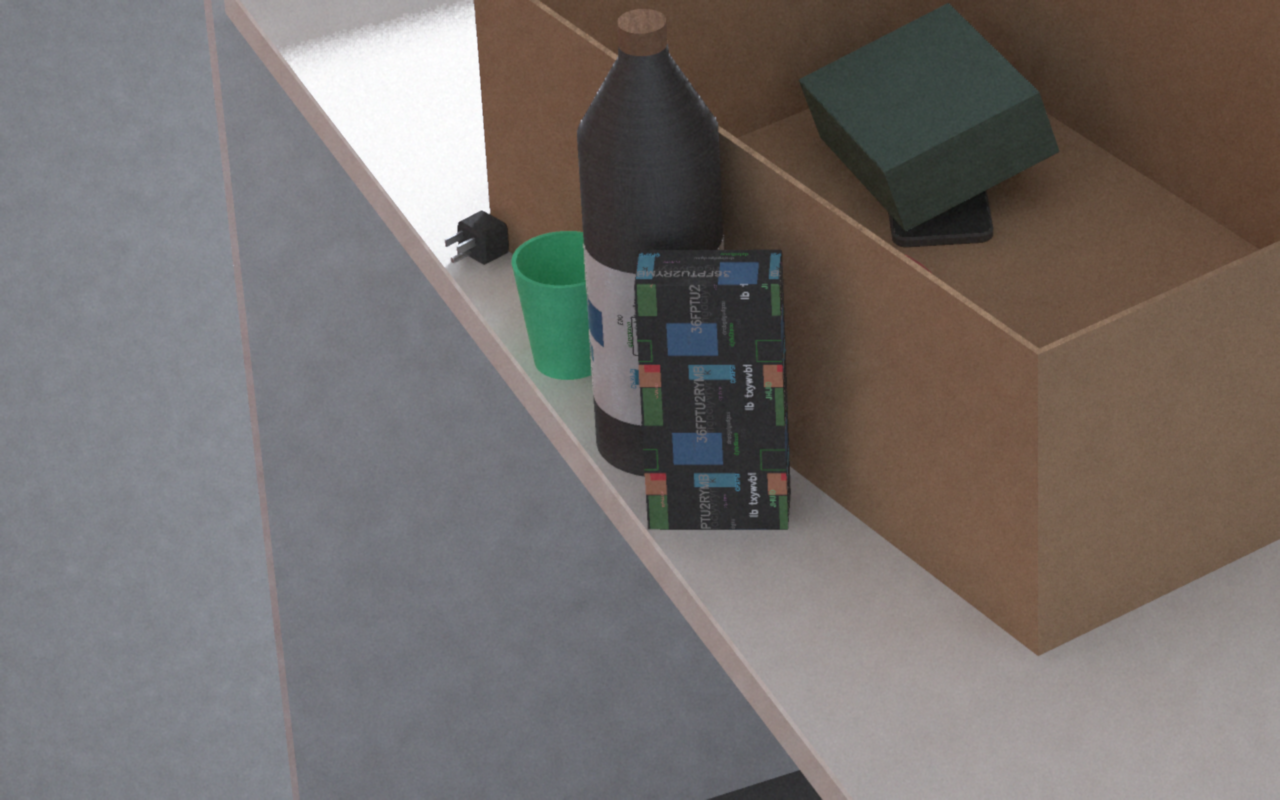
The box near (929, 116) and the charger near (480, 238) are 0.32 metres apart.
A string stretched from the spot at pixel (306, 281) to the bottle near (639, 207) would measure 0.89 metres.
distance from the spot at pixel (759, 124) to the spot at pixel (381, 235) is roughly 0.50 metres
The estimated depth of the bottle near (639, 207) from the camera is 3.01 metres.
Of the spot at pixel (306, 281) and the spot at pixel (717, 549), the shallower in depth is the spot at pixel (717, 549).
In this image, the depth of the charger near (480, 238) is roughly 3.32 metres.
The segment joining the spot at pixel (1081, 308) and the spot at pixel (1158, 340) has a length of 0.37 metres.
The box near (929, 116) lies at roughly 3.33 metres from the camera.
